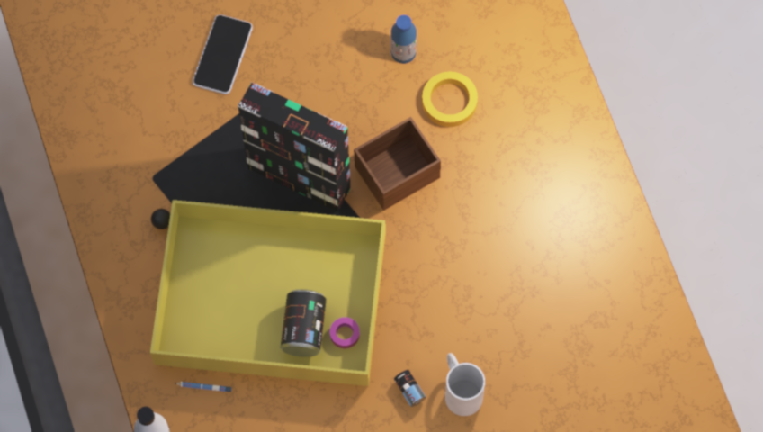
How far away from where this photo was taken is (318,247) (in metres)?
4.241

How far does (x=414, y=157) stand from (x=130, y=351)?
0.654 m

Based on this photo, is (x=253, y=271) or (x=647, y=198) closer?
(x=253, y=271)

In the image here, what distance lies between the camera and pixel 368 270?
4225mm

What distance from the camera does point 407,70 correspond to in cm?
437.2

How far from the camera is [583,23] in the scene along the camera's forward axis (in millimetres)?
5167

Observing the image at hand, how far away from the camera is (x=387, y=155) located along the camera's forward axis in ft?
14.129

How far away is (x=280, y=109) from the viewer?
4.012 metres

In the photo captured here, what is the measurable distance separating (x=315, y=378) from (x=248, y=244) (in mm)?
297

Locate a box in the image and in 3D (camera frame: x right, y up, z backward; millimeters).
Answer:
[295, 146], at (-155, 126, -4058)

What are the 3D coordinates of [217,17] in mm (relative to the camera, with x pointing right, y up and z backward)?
(-322, 389, -4406)

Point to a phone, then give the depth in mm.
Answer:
(222,54), 4378 mm

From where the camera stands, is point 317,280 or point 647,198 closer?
point 317,280

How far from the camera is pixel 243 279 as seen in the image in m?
4.220

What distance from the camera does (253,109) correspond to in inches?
157.97

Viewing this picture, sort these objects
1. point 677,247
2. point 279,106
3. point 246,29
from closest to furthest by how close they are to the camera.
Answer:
point 279,106 → point 246,29 → point 677,247

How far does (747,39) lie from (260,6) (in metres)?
1.301

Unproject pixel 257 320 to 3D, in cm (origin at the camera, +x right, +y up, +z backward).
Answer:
(-23.1, -19.6, -419.1)

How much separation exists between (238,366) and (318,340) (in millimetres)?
153
